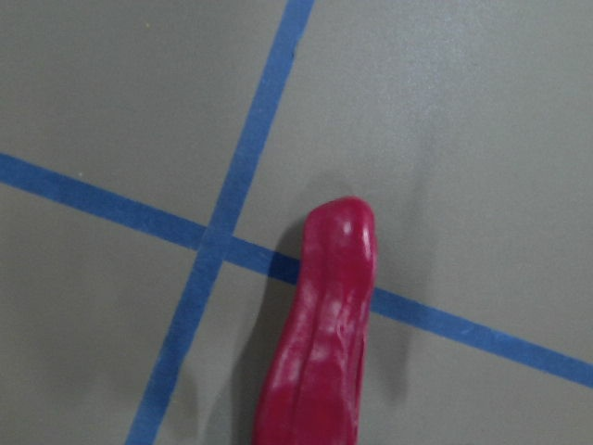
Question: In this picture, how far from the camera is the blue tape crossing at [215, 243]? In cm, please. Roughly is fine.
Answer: About 16 cm

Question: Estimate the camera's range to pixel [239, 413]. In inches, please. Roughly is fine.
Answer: About 6 in

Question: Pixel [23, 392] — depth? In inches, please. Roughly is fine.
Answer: About 6 in

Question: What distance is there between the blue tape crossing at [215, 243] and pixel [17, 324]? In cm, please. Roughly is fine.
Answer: About 8 cm

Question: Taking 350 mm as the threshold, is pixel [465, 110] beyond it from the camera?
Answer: No

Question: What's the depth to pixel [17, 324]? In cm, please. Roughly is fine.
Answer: About 15 cm

